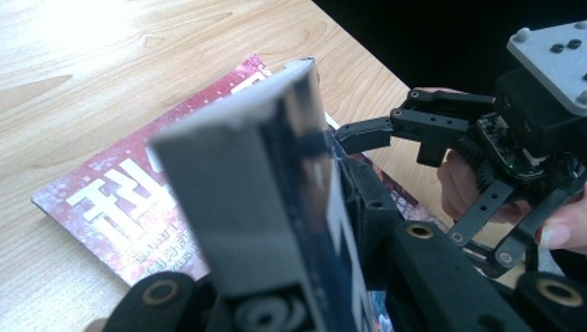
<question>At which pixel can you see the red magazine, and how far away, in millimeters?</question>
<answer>x=134, y=201, 170 mm</answer>
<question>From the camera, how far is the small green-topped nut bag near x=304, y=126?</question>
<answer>not in view</answer>
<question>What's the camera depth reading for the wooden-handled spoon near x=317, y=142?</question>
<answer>no wooden-handled spoon in this image</answer>
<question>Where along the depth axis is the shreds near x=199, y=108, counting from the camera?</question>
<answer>shreds not visible</answer>
